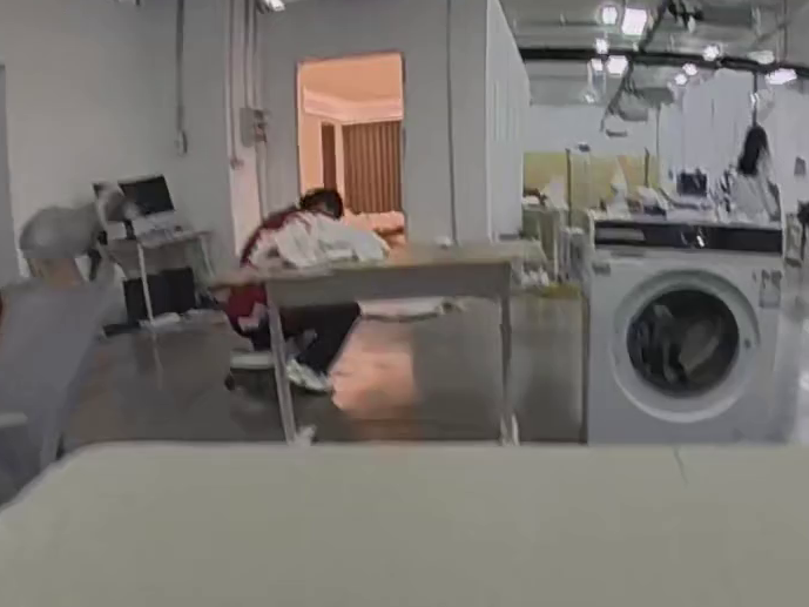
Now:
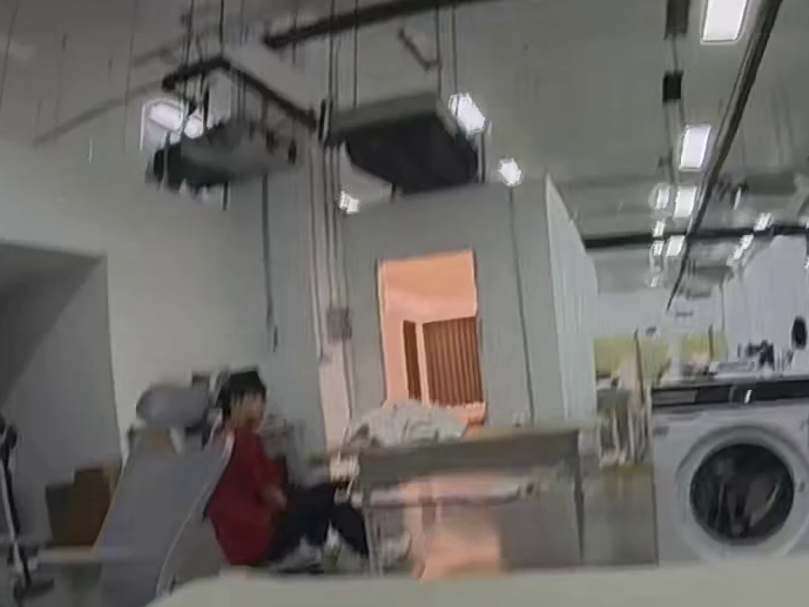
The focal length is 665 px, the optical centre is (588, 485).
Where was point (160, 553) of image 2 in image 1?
[54, 396]
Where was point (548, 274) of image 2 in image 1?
[482, 85]
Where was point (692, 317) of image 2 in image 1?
[625, 138]
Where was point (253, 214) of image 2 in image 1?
[167, 11]
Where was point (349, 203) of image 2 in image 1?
[272, 0]
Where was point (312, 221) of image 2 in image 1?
[231, 18]
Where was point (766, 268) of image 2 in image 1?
[708, 97]
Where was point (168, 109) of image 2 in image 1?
out of view
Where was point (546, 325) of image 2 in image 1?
[474, 136]
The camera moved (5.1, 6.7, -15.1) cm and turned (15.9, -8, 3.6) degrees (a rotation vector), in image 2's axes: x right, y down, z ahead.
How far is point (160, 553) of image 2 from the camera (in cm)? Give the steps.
Match in image 1: (54, 396)
Lens distortion: too large to triangulate
Depth ≈ 132.5 cm
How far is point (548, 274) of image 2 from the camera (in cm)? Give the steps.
Match in image 1: (482, 85)
Lens distortion: too large to triangulate
Depth ≈ 682.5 cm
